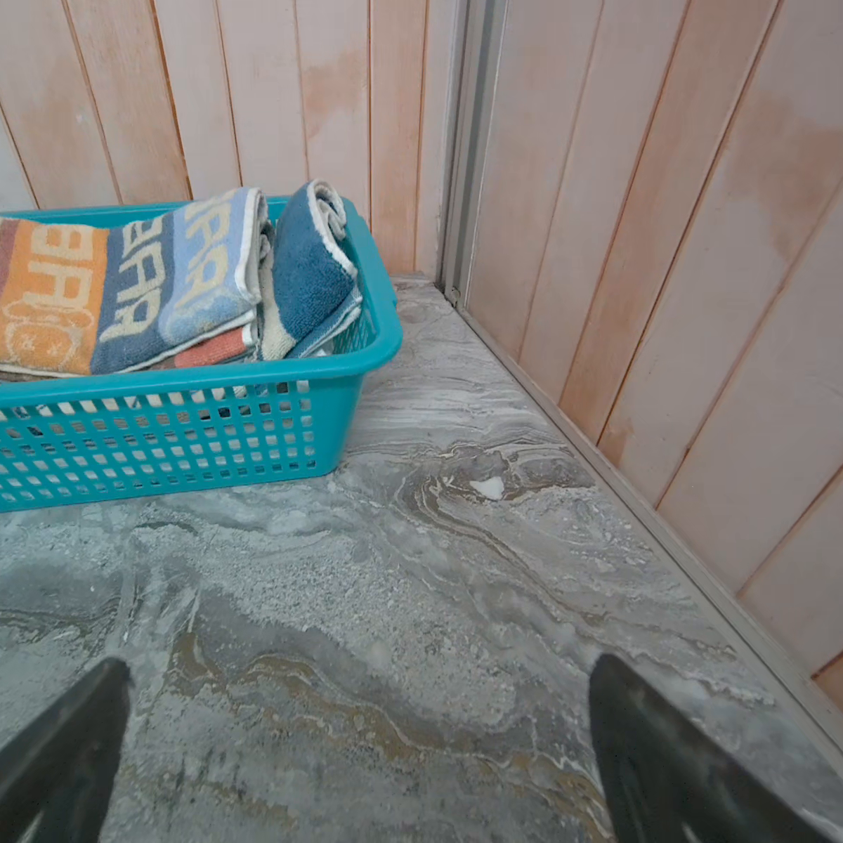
Report the horizontal and vertical correction that brings the gripper in line with the block-lettered towel located at (45, 291). Use inches.
left: 8.6, up: 0.3

Report the horizontal and vertical correction that brings the gripper in line with the blue towel located at (311, 271). Use inches.
left: 0.9, up: 1.3

Quick check: fingertips to the block-lettered towel located at (45, 291), along the approach axis, how far, in inches? Digits only.
10.9

What's the distance to the blue towel located at (311, 271) from the camera position, in inches? Digits only.
10.8

